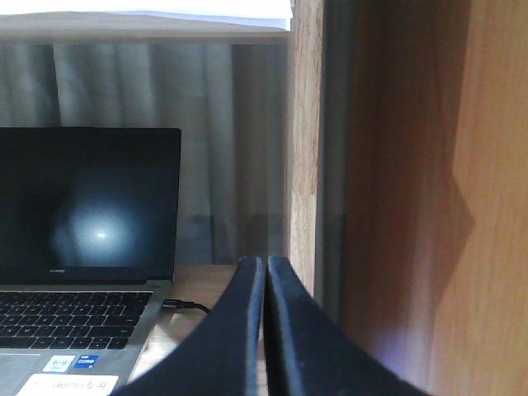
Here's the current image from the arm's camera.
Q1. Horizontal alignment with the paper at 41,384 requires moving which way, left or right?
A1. Left

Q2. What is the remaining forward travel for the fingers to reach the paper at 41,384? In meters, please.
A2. 0.177 meters

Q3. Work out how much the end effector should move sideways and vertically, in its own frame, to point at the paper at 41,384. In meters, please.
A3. Left by 0.193 meters, down by 0.225 meters

